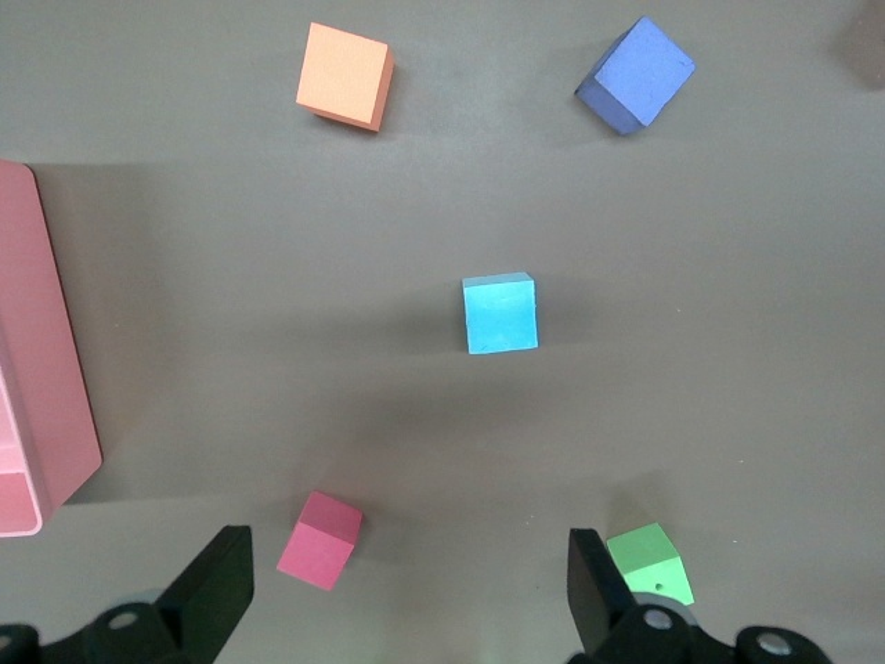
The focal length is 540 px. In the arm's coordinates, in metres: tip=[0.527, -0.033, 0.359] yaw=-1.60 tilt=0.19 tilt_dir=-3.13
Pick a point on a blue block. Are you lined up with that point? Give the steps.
Blue block: at (643, 69)
Where the gripper would land: (432, 299)
Offset right in the image ≈ 0.171 m
Offset up in the image ≈ 0.191 m
Image right, in the arm's axes = (cos(yaw), sin(yaw)) = (cos(-1.60), sin(-1.60)) = (-0.029, -1.000)
Image up, in the arm's axes = (-sin(yaw), cos(yaw)) = (1.000, -0.029)
Move = offset right × image right + offset up × image up = 0.171 × (-0.029, -1.000) + 0.191 × (1.000, -0.029) = (0.186, -0.177) m
Target = tip + move = (0.527, -0.033) + (0.186, -0.177) = (0.713, -0.210) m
Length of the move = √(0.186² + (-0.177)²) = 0.257 m
Lined up (within 0.02 m)? 0.257 ≥ 0.02, so no
